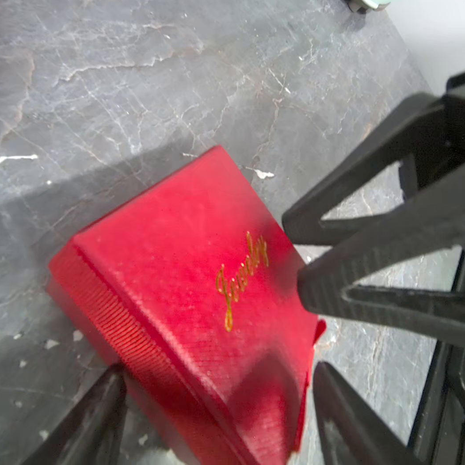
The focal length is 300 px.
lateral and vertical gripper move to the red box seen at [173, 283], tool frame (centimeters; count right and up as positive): (-1.4, 2.8)
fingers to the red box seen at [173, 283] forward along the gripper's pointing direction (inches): 0.2
